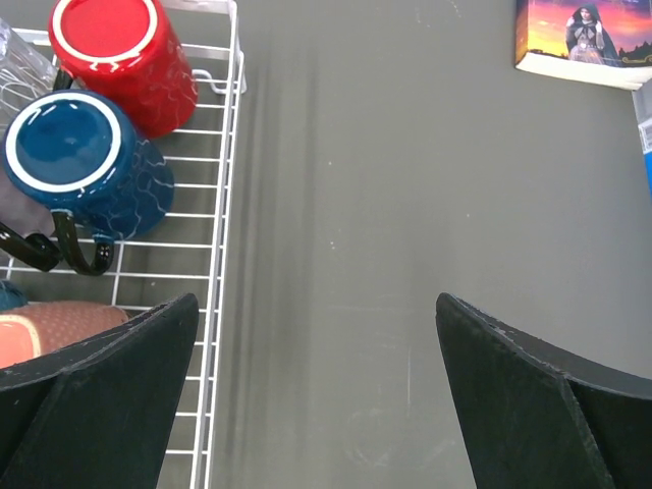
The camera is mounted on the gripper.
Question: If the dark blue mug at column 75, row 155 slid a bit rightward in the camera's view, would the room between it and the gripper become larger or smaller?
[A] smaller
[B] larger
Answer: A

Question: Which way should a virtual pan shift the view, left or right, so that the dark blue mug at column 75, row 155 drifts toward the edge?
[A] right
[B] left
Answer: A

